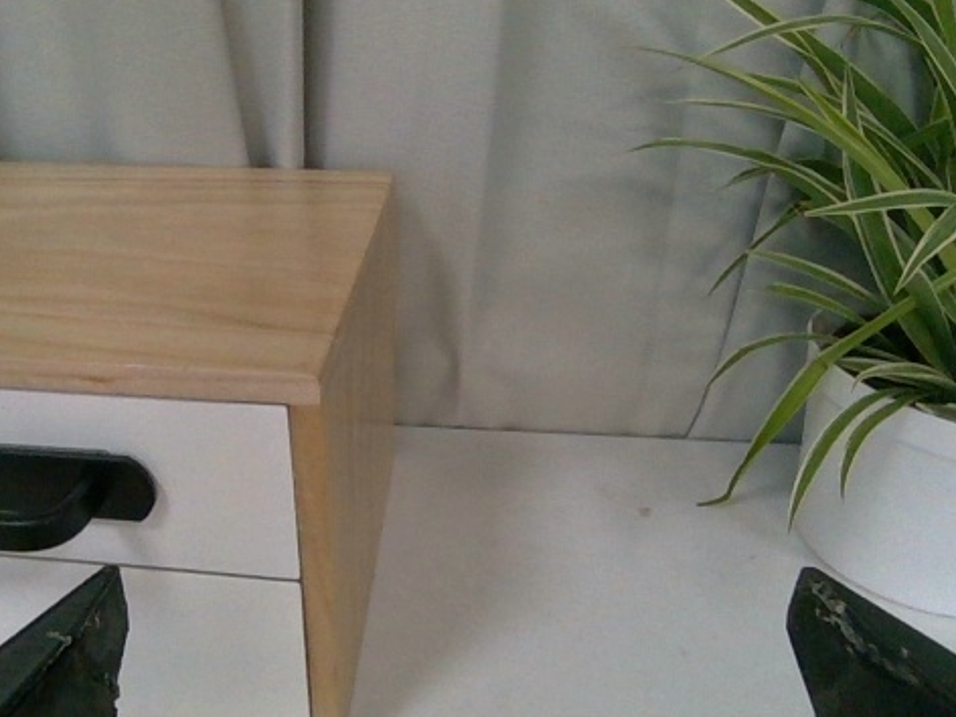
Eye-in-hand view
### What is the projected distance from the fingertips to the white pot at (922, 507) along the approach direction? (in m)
Approximately 0.274 m

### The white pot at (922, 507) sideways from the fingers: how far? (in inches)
Right by 11.4 in

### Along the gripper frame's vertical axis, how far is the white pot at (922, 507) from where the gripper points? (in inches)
Down by 7.7 in

